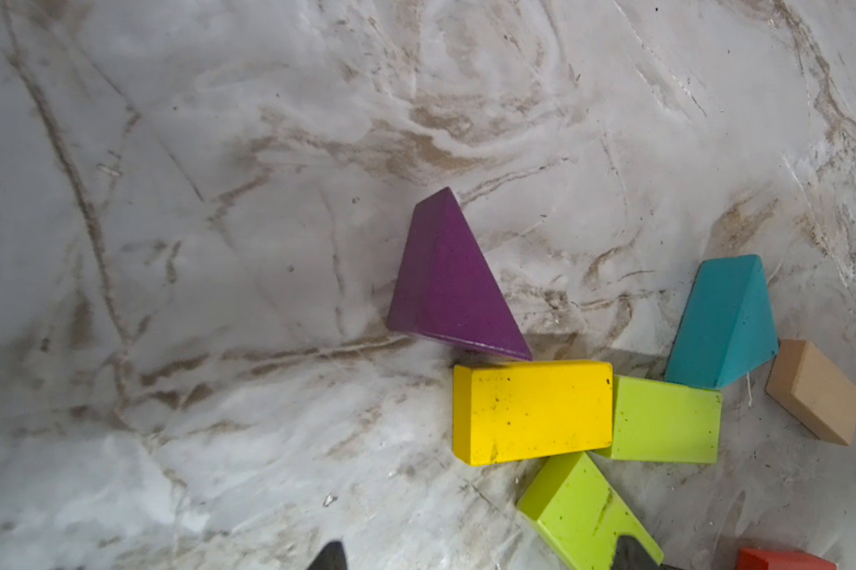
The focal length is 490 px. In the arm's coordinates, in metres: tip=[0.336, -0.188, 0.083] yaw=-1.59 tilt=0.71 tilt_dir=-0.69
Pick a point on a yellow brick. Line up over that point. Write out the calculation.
Yellow brick: at (531, 412)
Going straight down, the gripper lands at: (377, 467)
Error right in the image ≈ 0.049 m
Error up in the image ≈ 0.015 m
Image right, in the arm's axes = (cos(yaw), sin(yaw)) = (cos(-1.59), sin(-1.59)) = (-0.019, -1.000)
Image up, in the arm's axes = (-sin(yaw), cos(yaw)) = (1.000, -0.019)
Move = error right · image right + error up · image up = 0.049 · (-0.019, -1.000) + 0.015 · (1.000, -0.019) = (0.014, -0.049) m
Goal = tip + move = (0.336, -0.188) + (0.014, -0.049) = (0.350, -0.237) m
Distance to move = √(0.014² + (-0.049)²) = 0.051 m
Already lined up (within 0.02 m)? 0.051 ≥ 0.02, so no
